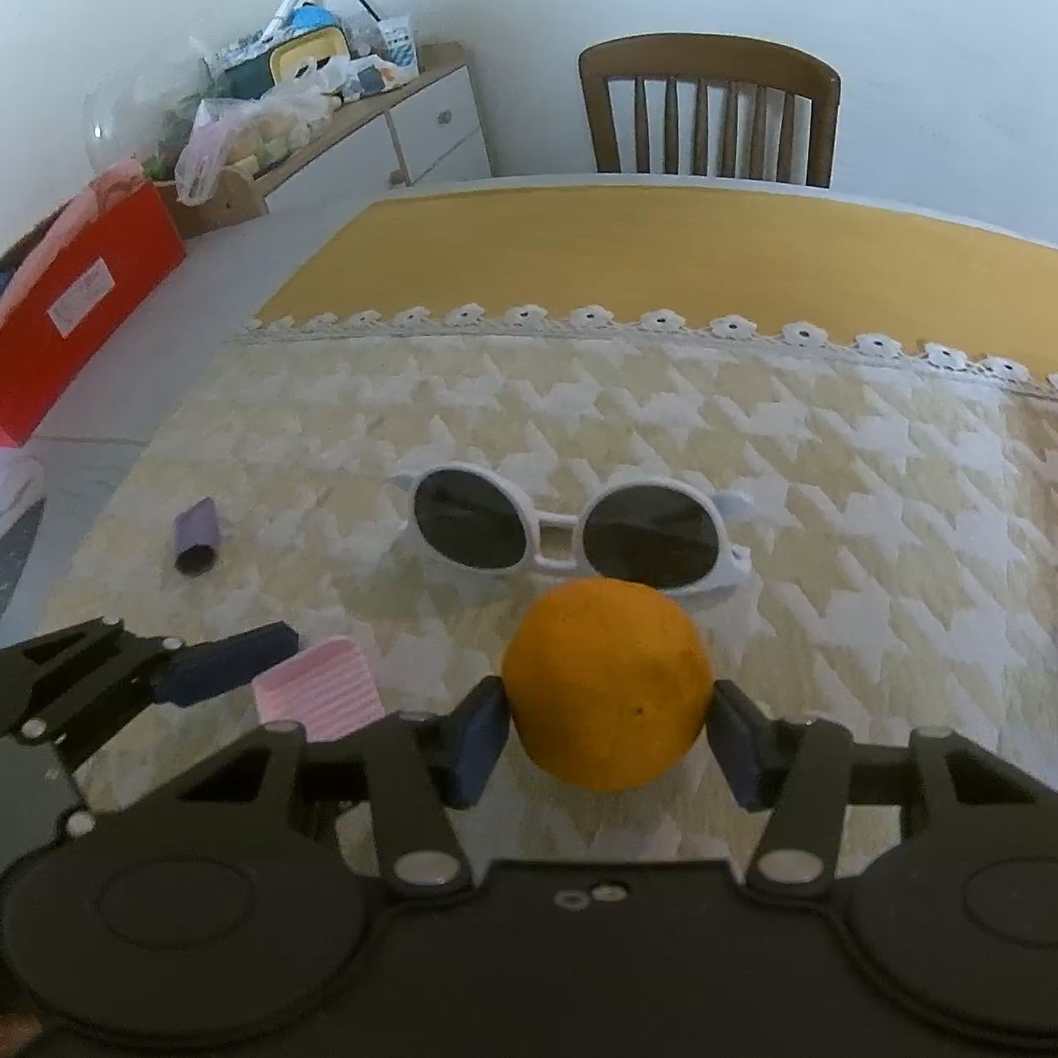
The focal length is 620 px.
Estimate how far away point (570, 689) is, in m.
0.120
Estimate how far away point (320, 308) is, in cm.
34.2
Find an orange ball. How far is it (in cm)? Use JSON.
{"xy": [604, 671], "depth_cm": 12.0}
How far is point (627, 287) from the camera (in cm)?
30.4
